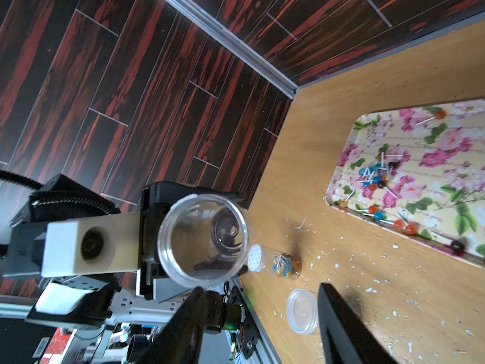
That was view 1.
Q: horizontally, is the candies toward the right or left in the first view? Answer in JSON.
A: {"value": "right"}
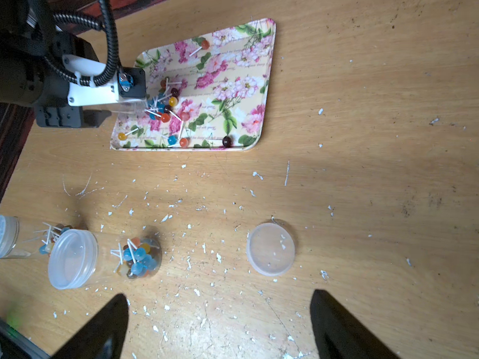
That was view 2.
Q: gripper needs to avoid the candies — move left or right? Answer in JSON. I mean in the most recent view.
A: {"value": "right"}
